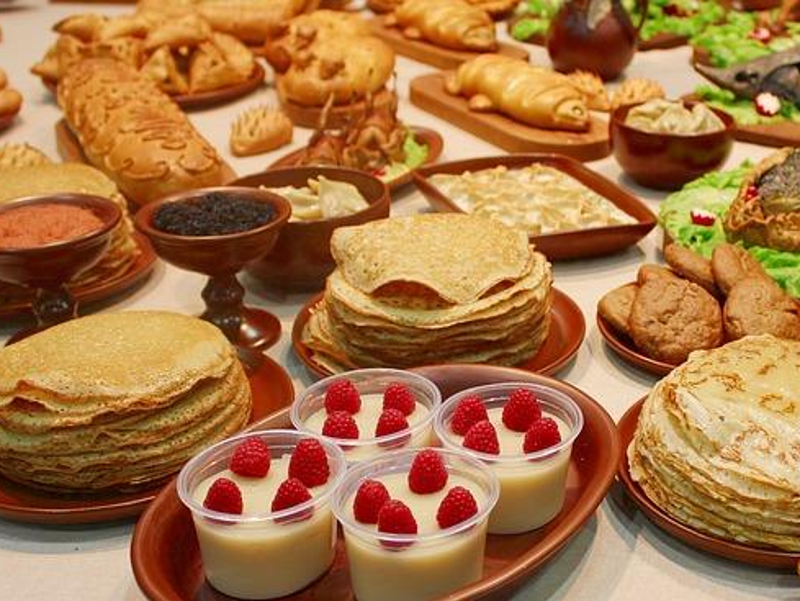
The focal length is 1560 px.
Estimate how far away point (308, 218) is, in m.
1.131
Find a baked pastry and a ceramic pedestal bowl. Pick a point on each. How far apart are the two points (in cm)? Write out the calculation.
Baked pastry: at (136, 131), depth ≈ 128.5 cm
Ceramic pedestal bowl: at (223, 262), depth ≈ 102.3 cm
Offset in the image plane ≈ 17.3 cm
Depth offset = 128.5 - 102.3 = 26.2 cm
Distance = sqrt(offset in the image plane^2 + depth offset^2) = sqrt(17.3^2 + 26.2^2) = 31.4 cm
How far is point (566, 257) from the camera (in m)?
1.195
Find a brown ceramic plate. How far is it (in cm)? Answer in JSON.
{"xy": [331, 598], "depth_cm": 82.9}
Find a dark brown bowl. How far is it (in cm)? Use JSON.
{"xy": [311, 236], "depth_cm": 110.5}
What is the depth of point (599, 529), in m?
0.889
